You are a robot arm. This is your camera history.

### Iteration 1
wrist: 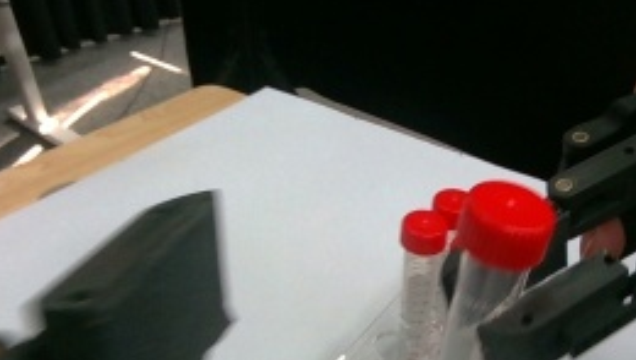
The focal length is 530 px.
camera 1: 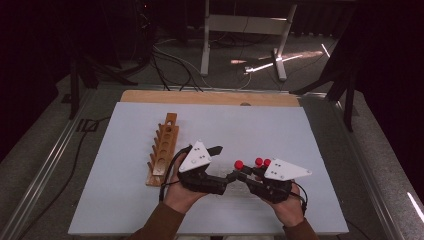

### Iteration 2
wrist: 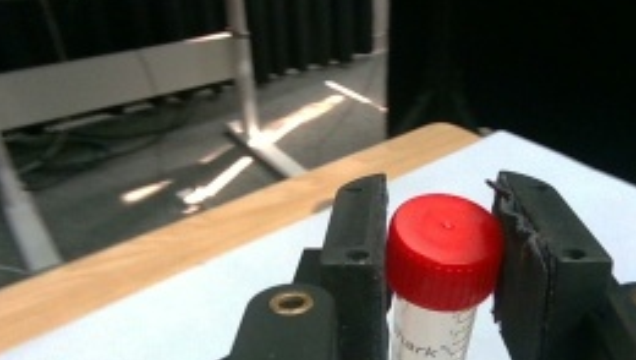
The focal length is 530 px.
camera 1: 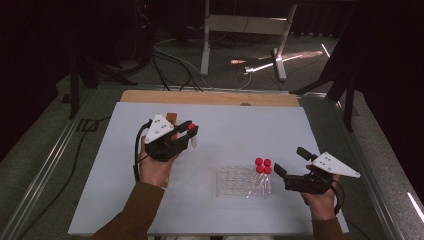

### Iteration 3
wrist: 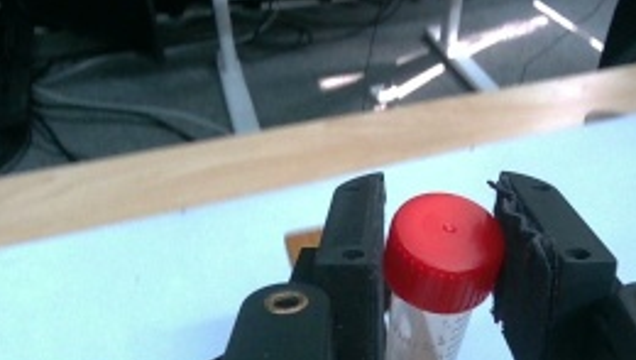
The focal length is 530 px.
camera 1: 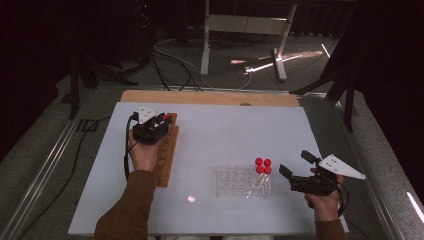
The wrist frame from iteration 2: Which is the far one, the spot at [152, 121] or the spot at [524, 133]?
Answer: spot at [152, 121]
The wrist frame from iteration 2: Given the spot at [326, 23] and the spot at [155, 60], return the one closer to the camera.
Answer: spot at [155, 60]
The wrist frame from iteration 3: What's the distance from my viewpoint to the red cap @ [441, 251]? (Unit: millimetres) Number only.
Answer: 88
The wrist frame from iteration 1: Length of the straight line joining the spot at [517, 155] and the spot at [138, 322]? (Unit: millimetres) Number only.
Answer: 1114
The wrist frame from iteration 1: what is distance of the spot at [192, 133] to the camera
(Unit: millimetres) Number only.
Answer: 555
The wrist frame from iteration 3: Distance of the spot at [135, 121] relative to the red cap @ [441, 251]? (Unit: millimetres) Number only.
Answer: 1582
